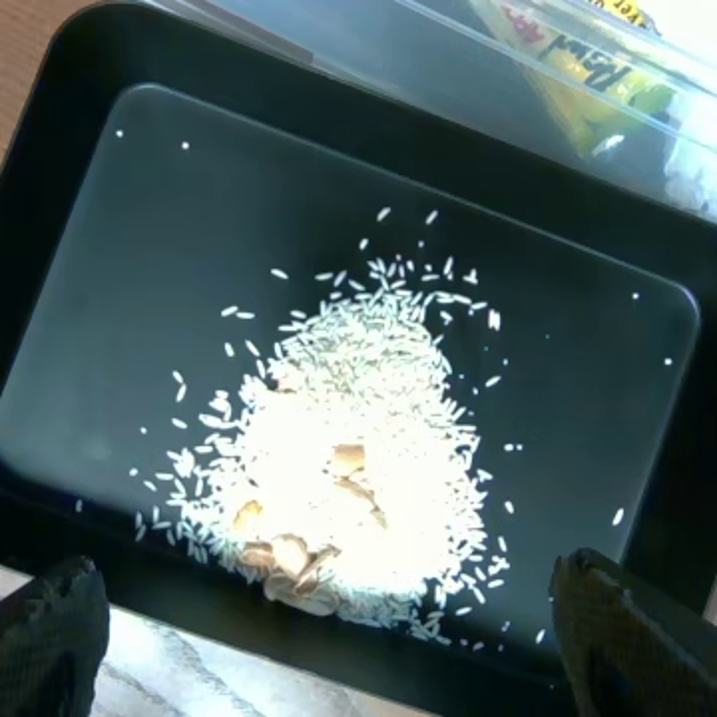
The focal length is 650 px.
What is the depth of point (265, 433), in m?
0.24
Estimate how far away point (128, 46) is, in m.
0.23
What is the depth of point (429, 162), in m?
0.24
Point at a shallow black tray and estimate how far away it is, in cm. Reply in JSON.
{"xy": [144, 222], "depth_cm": 24.6}
